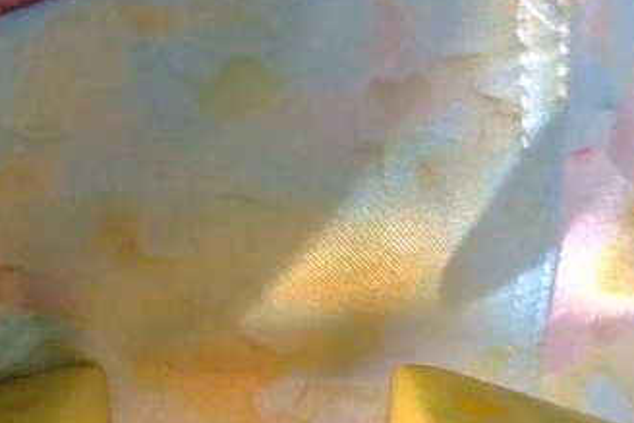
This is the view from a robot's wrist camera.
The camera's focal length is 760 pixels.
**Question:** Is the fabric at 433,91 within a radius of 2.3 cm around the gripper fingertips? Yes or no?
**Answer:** no

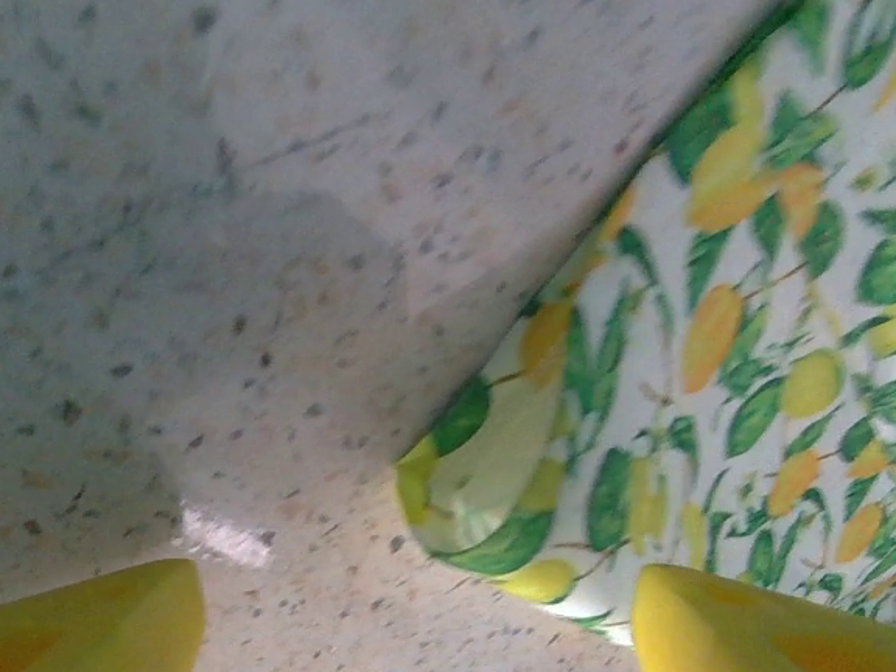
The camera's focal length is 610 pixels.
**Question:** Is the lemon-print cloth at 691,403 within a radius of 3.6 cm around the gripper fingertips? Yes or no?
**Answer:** no

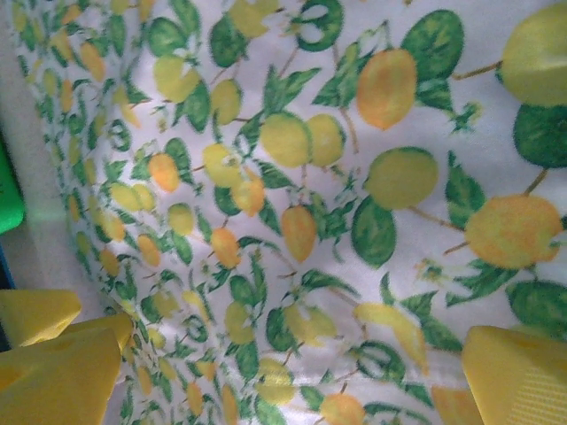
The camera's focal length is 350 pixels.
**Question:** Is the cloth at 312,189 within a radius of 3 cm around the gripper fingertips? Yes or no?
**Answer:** no

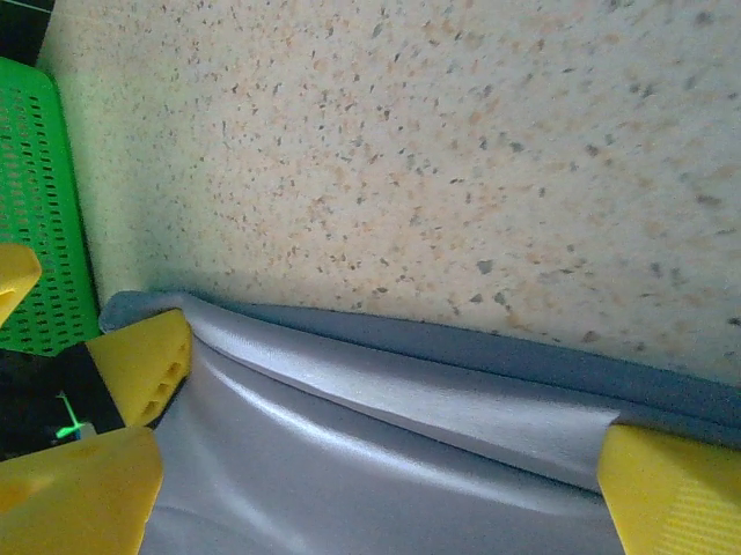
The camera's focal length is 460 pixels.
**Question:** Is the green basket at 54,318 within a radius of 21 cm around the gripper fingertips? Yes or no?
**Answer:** no

